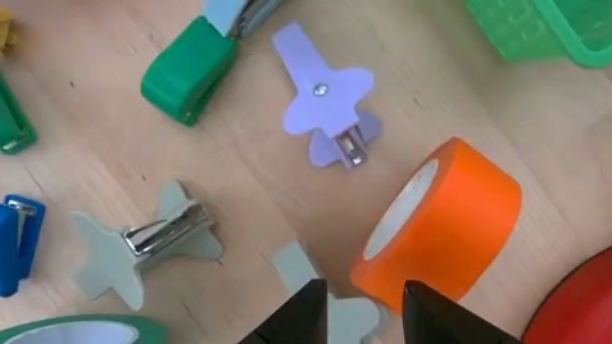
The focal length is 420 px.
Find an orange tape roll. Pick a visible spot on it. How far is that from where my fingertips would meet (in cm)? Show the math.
Where the fingertips would meet: at (371, 301), depth ≈ 10.9 cm
Orange tape roll: at (444, 227), depth ≈ 11.8 cm
Forward = object depth − fingertip depth = 11.8 − 10.9 = 0.9 cm
Right of the fingertips ≈ 2.2 cm
Down from the fingertips ≈ -1.9 cm
Total distance = √(forward² + right² + down²) = √(0.9² + 2.2² + (-1.9)²) = 3.0 cm
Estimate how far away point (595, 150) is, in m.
0.173
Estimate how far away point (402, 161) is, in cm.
17.3
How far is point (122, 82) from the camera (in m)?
0.168
